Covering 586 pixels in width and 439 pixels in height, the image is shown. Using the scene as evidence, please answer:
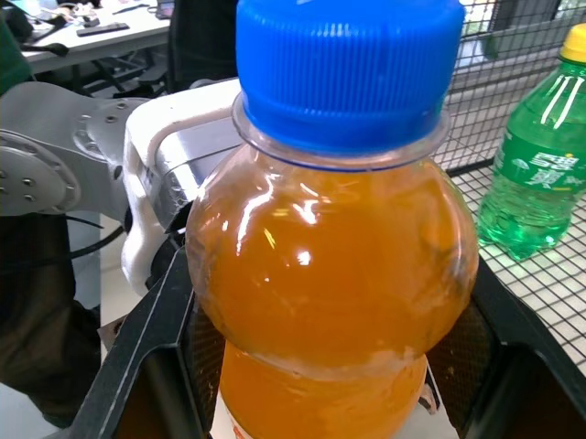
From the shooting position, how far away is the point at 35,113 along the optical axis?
6.96 inches

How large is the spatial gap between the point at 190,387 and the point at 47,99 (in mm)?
187

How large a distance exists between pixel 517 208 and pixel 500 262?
0.159 ft

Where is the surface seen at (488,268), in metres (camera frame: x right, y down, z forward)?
(0.042, 0.011, 0.076)

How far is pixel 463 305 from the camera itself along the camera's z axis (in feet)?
0.22

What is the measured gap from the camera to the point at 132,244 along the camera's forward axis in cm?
13.9

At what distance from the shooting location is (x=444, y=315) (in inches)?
2.49

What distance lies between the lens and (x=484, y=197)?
29.4 cm

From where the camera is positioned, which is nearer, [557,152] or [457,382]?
[457,382]

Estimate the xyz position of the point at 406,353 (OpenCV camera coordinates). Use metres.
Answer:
(0.021, 0.024, 0.063)

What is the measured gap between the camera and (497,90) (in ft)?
1.48

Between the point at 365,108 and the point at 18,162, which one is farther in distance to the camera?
the point at 18,162

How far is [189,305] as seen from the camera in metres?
0.07

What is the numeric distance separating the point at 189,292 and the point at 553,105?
0.841 feet

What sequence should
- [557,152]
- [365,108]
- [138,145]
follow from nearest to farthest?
[365,108] → [138,145] → [557,152]

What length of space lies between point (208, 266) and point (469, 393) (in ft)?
0.17

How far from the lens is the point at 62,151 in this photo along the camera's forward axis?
167 millimetres

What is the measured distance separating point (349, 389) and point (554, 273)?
276 mm

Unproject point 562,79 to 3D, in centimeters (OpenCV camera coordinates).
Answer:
(16.8, -8.6, 21.9)

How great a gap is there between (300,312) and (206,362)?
24 mm

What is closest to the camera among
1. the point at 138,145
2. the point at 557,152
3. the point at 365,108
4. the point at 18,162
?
the point at 365,108

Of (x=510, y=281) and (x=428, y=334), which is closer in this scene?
(x=428, y=334)

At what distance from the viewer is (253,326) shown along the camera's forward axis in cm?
6.1
